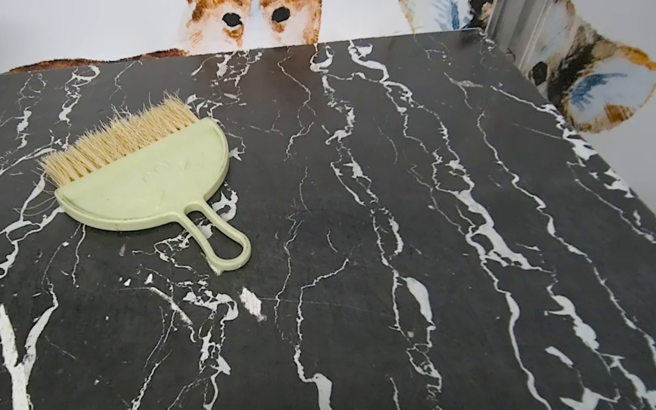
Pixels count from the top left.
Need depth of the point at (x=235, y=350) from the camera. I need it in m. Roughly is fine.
0.19 m
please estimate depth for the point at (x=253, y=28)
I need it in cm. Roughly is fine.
43 cm
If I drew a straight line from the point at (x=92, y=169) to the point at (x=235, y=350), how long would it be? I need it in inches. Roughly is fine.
6 in
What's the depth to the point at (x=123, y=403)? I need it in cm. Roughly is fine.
16 cm
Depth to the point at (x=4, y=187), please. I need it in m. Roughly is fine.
0.26 m
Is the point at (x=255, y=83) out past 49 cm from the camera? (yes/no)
no
